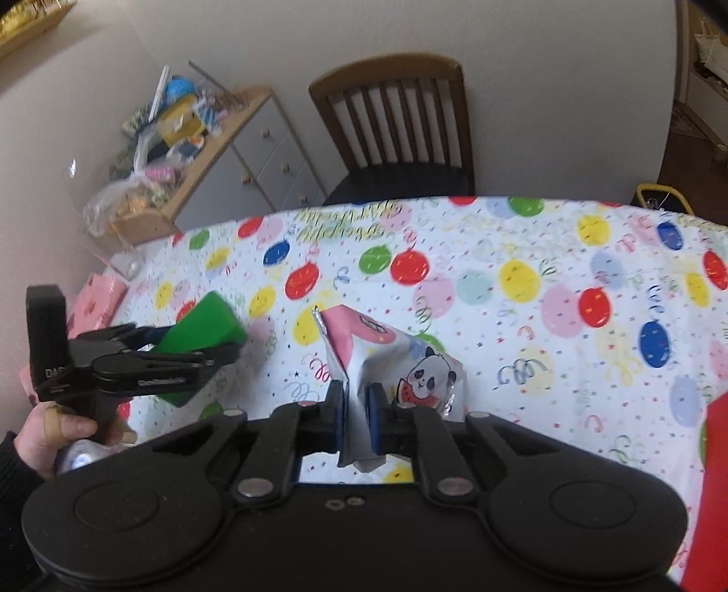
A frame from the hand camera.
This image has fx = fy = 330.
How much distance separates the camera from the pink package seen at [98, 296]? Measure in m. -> 0.537 m
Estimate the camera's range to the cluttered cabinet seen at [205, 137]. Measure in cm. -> 77.4 cm
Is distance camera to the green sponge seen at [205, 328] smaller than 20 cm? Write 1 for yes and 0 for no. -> 0
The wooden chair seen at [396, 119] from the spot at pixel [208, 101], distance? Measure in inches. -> 21.8 in
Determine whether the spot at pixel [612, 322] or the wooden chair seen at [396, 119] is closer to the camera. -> the spot at pixel [612, 322]
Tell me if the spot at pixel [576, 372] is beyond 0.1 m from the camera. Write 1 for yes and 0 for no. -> 1
